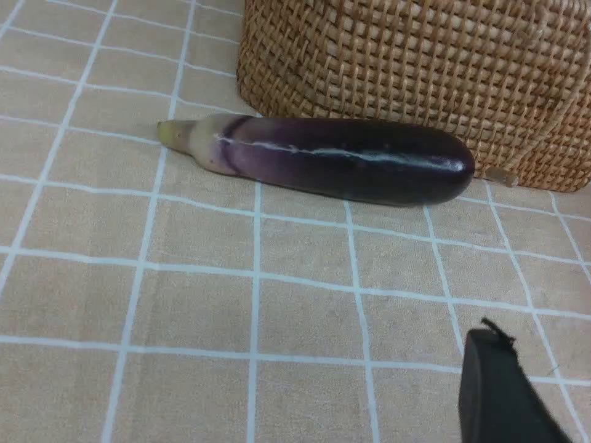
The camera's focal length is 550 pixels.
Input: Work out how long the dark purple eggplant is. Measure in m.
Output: 0.175 meters
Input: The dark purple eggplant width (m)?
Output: 0.040 meters
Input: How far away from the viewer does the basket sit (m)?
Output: 0.287 meters
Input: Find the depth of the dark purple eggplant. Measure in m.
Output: 0.289 meters
